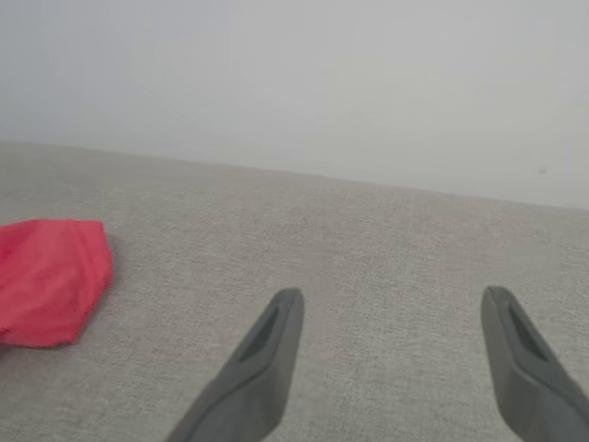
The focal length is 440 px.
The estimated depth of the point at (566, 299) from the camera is 25 cm.
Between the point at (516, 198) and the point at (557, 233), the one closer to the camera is the point at (557, 233).
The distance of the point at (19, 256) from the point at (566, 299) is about 32 cm.
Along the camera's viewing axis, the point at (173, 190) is 37 cm out.
